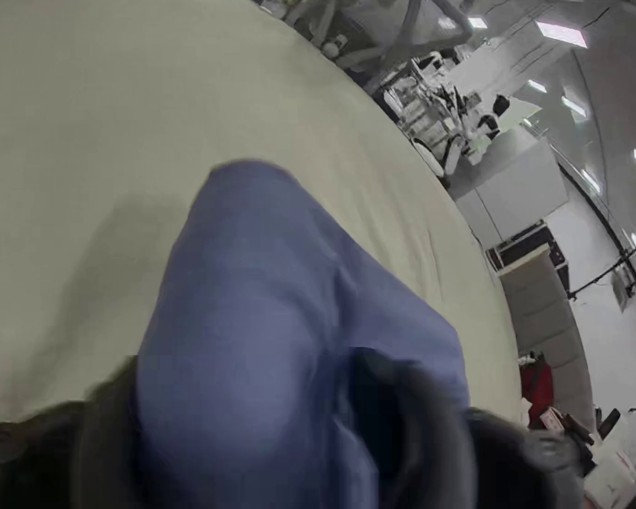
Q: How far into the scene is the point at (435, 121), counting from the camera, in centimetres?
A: 317 centimetres
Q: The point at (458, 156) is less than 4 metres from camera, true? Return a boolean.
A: True
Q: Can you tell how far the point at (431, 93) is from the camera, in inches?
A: 115 inches
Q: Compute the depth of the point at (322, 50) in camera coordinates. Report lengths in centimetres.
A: 73 centimetres
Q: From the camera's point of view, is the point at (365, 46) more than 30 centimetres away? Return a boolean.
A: True
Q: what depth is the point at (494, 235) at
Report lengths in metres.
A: 3.16 metres
